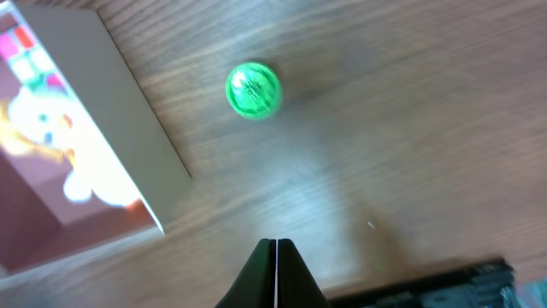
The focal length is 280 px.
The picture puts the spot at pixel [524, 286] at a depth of 14.9 in.
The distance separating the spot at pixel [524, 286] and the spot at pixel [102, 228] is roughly 21.4 in.
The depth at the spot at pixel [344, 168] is 12.3 in.
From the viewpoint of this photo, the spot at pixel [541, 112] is 11.1 in away.
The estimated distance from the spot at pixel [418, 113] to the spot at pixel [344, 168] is 3.7 in.
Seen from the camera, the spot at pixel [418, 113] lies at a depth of 11.3 in.
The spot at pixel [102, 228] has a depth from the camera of 11.5 in.
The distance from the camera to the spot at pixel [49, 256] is 11.1 in.
